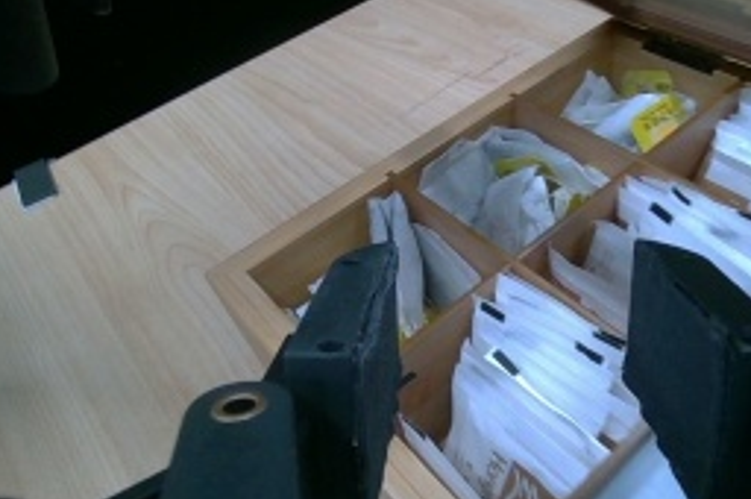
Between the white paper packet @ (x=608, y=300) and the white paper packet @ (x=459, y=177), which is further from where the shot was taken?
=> the white paper packet @ (x=459, y=177)
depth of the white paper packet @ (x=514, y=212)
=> 241 mm
